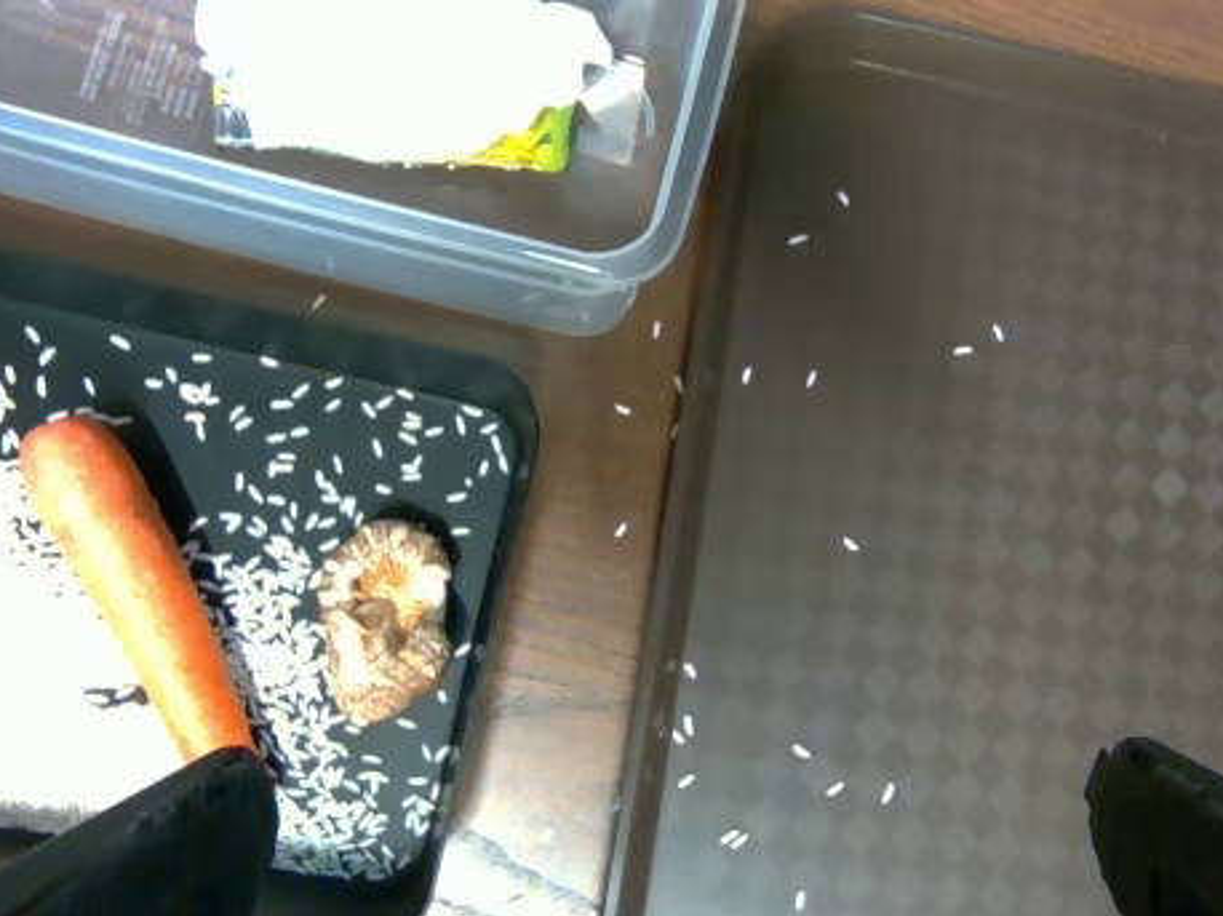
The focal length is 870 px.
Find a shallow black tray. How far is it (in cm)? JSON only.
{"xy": [1090, 265], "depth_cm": 34.1}
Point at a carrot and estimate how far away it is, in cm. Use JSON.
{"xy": [86, 490], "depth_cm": 26.5}
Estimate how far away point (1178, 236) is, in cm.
34.7
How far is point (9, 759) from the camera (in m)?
0.28
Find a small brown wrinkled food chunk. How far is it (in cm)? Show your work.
Position in the image: (385, 570)
Opposite edges: (384, 522), (384, 717)
Span in the image = 717 − 522 = 195 px
True span ≈ 6.2 cm
Depth = focal length × true span / span in the image = 870 × 6.2 / 195 = 27.7 cm
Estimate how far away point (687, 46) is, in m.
0.32
